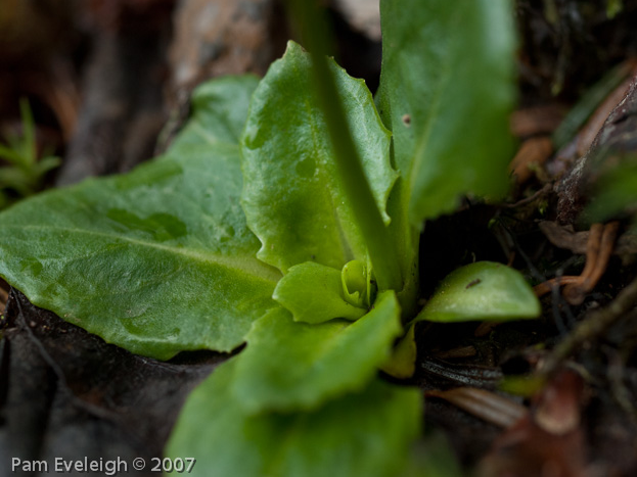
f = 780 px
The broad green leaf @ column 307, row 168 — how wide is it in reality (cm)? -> 2.2 centimeters.
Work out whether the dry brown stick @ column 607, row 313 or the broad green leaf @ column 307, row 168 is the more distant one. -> The broad green leaf.
